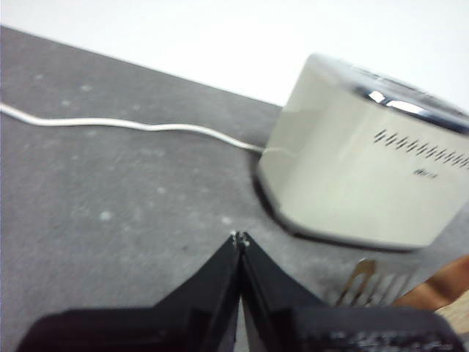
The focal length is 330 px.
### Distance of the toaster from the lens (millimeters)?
331mm

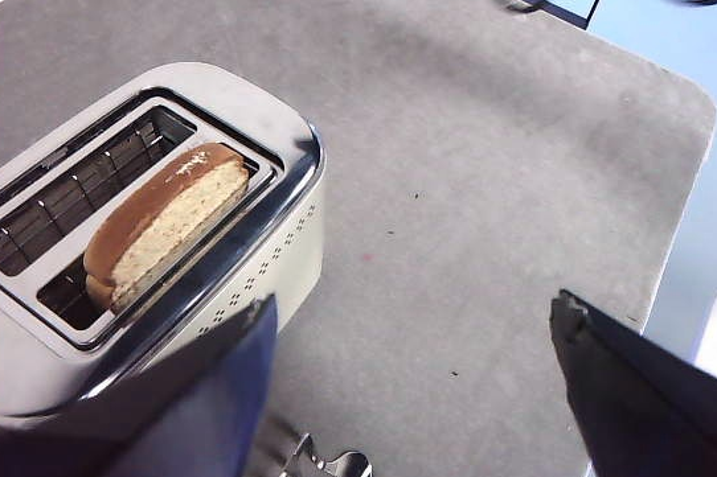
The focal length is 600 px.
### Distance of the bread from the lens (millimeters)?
311mm

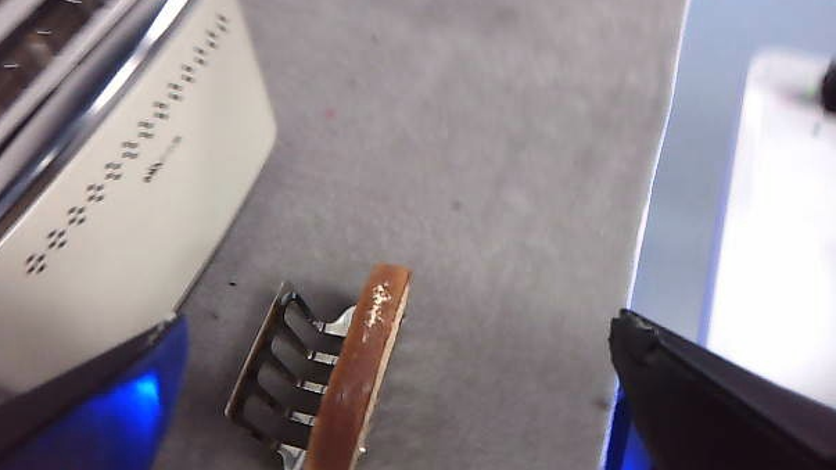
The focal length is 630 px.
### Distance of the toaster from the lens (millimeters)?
296mm

